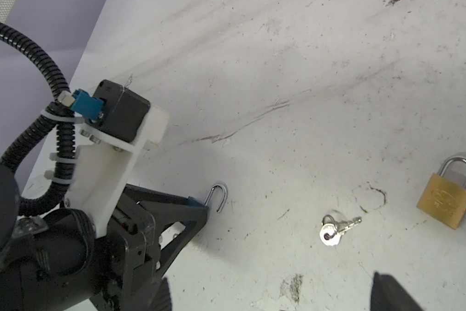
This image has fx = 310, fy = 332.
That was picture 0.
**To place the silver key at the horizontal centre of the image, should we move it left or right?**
left

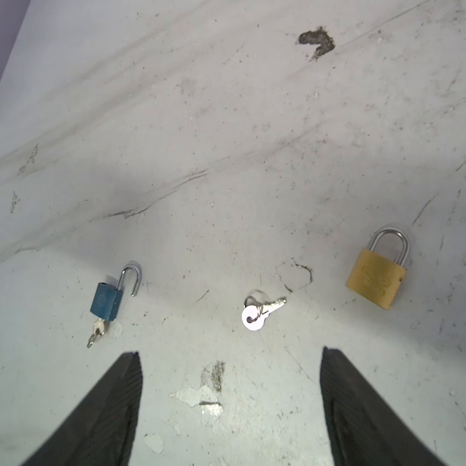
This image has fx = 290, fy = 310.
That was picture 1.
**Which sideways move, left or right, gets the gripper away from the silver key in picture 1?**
right

